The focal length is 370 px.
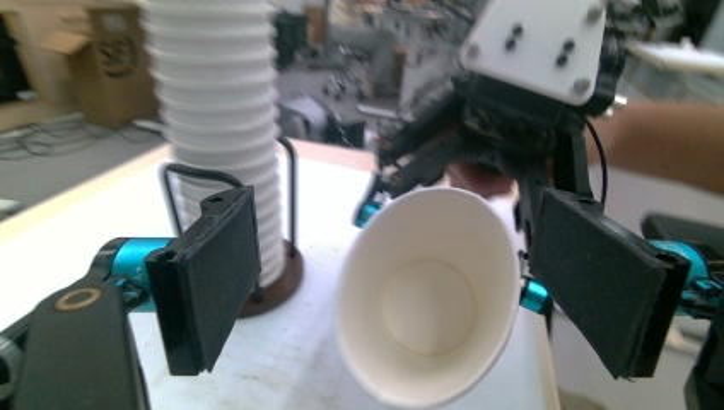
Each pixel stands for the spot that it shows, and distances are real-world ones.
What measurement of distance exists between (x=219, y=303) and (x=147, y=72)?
9.074 feet

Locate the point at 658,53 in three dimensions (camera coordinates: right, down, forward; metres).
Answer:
(1.913, -0.976, 2.377)

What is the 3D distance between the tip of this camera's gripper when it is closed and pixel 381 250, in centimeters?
6.4

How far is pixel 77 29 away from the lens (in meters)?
2.207

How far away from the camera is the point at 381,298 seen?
7.10 inches

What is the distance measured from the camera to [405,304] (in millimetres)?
179

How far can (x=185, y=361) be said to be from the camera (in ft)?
0.225

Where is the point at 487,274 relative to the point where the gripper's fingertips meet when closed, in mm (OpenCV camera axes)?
(45, 23, 47)

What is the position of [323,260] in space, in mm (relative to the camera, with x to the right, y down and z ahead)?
(-39, 57, 378)

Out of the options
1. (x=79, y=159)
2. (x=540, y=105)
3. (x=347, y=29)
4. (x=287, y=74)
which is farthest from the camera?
(x=287, y=74)

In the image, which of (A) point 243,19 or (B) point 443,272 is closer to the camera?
(B) point 443,272

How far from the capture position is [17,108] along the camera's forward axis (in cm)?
218.0

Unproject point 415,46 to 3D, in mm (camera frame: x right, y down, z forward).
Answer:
(391, -1153, 2703)

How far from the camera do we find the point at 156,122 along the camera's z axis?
2.352 metres

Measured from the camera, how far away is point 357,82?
3.432 meters

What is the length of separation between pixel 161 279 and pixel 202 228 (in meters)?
0.015

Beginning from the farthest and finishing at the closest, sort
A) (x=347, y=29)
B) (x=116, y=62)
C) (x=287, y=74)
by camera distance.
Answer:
1. (x=287, y=74)
2. (x=347, y=29)
3. (x=116, y=62)

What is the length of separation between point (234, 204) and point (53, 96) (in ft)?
9.933

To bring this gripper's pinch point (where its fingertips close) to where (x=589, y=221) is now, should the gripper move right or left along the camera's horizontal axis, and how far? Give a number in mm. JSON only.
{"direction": "right", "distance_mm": 40}

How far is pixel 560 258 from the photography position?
92 millimetres

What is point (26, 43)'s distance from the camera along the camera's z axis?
2159mm

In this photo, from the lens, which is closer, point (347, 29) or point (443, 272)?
point (443, 272)

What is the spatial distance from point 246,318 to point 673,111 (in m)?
0.369

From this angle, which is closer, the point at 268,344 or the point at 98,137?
the point at 268,344

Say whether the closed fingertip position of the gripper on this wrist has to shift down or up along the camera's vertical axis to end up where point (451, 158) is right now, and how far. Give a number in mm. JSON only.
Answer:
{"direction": "up", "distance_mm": 32}

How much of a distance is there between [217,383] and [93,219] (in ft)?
0.897

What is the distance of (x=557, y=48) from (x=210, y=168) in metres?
0.217
